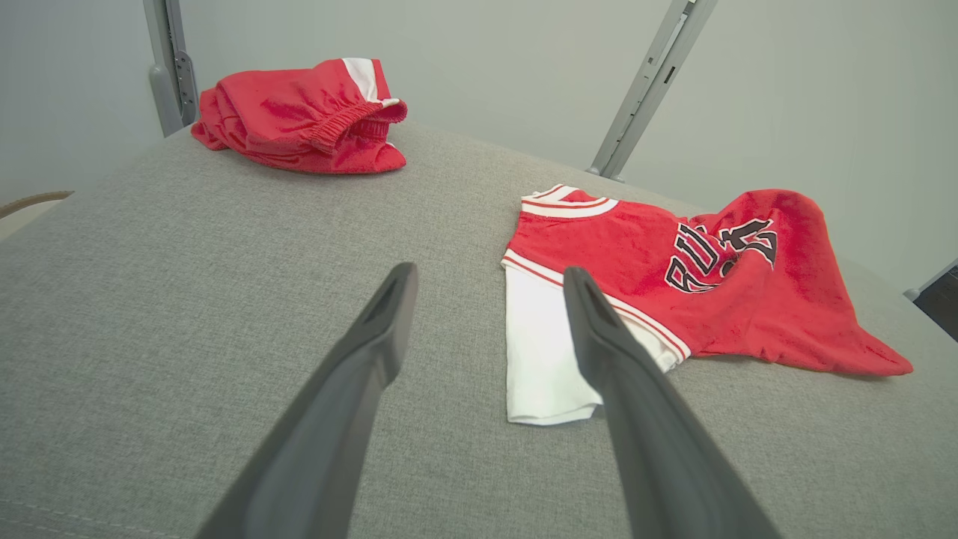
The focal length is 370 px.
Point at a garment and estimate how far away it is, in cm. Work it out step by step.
Pixel: (304, 118)
Opposite edges: (201, 116), (405, 116)
Size in pixels = 405 - 201 = 204 px
Physical size ≈ 18.4 cm
Distance from the camera = focal length × physical size / size in pixels = 370 × 18.4 / 204 = 33.4 cm
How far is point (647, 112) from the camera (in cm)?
82.6
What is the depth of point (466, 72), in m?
0.797
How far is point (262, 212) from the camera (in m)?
0.284
